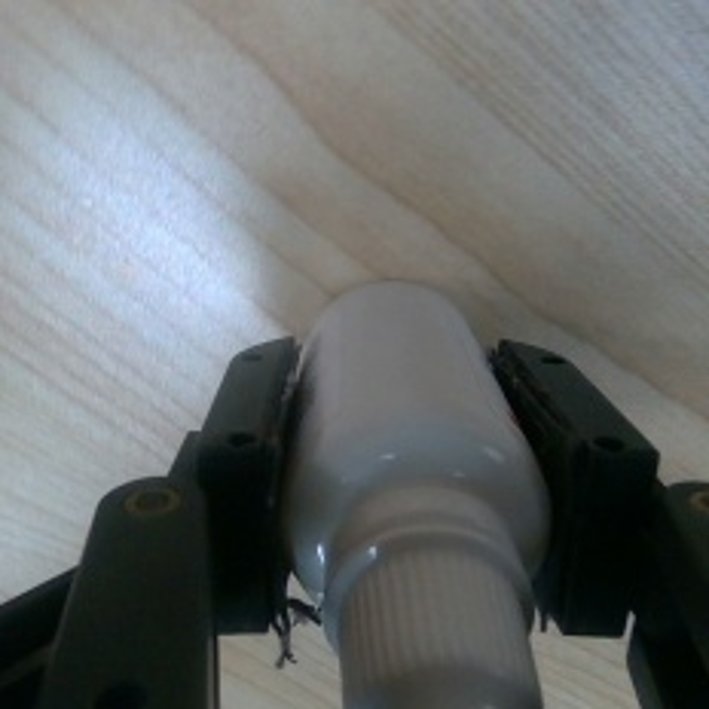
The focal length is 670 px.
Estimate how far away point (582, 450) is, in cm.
7.4
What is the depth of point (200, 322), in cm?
11.8
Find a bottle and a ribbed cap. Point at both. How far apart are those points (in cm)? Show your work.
Bottle: pixel (417, 502), depth ~ 6.9 cm
Ribbed cap: pixel (435, 652), depth ~ 5.7 cm
Gap in the image plane ~ 1.0 cm
Depth gap = 6.9 - 5.7 = 1.2 cm
Total distance = sqrt(gap in the image plane**2 + depth gap**2) = sqrt(1.0**2 + 1.2**2) = 1.6 cm
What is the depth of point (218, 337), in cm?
11.9
